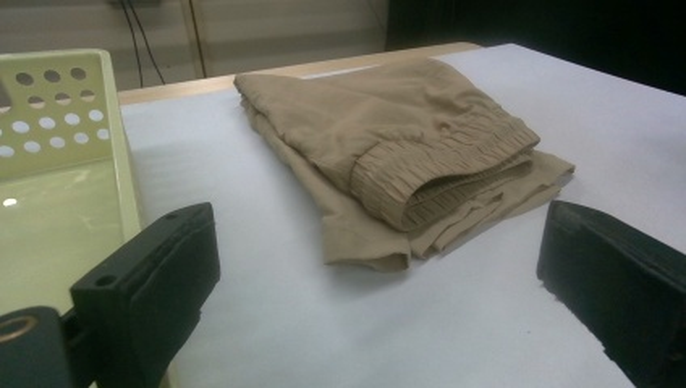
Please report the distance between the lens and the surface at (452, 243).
22.6 cm
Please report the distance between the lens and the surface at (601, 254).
7.3 cm
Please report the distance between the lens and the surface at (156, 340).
6.6 cm
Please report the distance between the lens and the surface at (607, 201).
27.5 cm
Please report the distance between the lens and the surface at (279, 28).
147.0 cm
